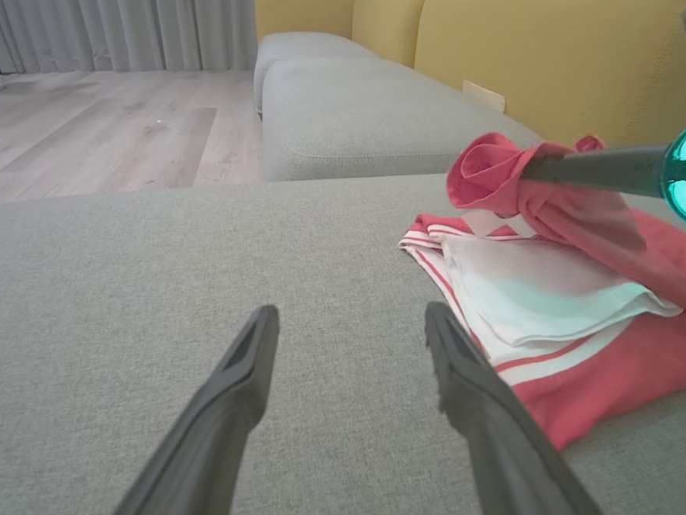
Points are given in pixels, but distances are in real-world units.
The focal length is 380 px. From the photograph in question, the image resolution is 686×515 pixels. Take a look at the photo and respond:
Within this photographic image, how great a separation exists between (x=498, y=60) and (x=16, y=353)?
113.2 centimetres

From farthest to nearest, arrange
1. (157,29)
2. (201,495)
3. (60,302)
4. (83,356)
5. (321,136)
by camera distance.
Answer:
(157,29) → (321,136) → (60,302) → (83,356) → (201,495)

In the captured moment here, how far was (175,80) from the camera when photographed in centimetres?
293.4

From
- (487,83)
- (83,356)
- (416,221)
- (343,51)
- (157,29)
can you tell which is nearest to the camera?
(83,356)

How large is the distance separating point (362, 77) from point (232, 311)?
3.285 feet

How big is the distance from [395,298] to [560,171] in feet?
0.403

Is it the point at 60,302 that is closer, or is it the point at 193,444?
the point at 193,444

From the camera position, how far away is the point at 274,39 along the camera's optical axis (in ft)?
7.179

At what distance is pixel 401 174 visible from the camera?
0.674 m

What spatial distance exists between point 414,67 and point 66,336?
5.404 ft

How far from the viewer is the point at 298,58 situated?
146.4 cm

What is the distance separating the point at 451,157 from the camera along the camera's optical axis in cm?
68.0

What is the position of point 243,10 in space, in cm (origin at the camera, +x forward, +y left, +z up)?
(319.0, 81.2, 202.5)

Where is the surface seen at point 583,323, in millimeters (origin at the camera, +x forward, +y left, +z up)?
(219, -144, -39)

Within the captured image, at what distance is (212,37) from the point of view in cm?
325.4

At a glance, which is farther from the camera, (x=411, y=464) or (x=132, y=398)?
(x=132, y=398)

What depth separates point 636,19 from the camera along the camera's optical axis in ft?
2.015

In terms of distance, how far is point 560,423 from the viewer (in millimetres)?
179

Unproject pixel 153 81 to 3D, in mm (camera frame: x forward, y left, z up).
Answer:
(2898, 1415, 1322)

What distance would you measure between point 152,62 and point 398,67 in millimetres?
2819

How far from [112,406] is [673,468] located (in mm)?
288

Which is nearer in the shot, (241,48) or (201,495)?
(201,495)

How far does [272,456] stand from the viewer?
6.76 inches
